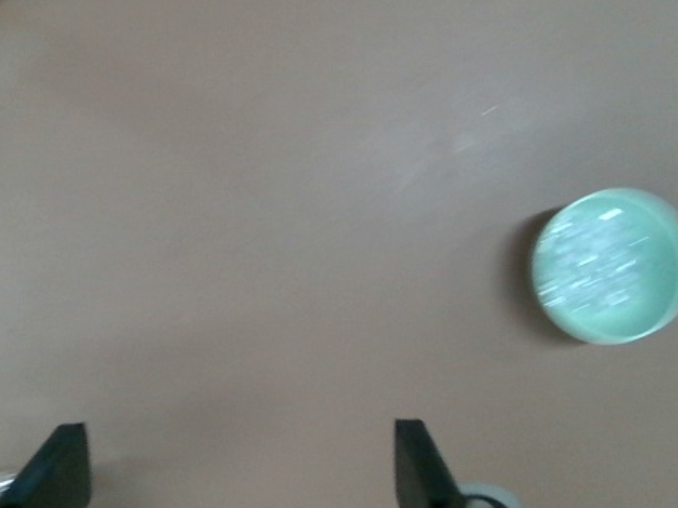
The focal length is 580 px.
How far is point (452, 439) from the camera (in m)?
0.553
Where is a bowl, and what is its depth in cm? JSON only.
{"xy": [613, 262], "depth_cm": 53.2}
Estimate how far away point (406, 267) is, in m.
0.557
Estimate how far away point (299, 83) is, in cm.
56.2
